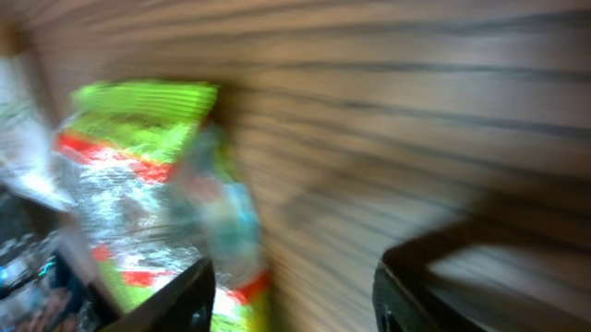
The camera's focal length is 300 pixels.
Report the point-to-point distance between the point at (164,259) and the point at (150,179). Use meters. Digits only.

0.043

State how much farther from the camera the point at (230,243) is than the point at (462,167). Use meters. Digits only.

0.053

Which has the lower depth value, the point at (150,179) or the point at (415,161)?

point at (415,161)

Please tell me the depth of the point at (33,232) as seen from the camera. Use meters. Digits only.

0.459

